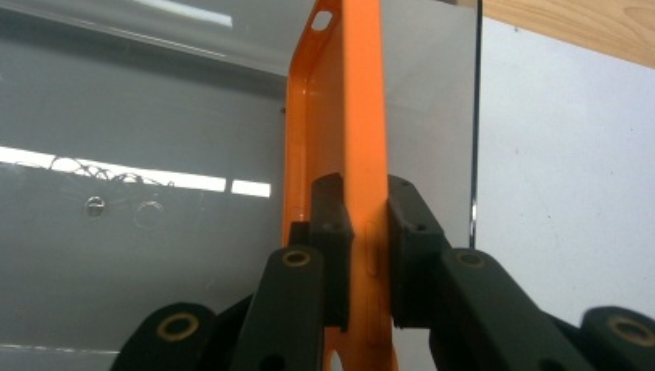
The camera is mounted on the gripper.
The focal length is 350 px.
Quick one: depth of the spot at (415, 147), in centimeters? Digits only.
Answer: 19.7
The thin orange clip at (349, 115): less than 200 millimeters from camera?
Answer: yep
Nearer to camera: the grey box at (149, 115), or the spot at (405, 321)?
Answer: spot at (405, 321)
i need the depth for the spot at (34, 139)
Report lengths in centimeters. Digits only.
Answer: 14.8
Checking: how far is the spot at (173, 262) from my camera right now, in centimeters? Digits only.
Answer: 15.2
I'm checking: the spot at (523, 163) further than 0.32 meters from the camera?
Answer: nope
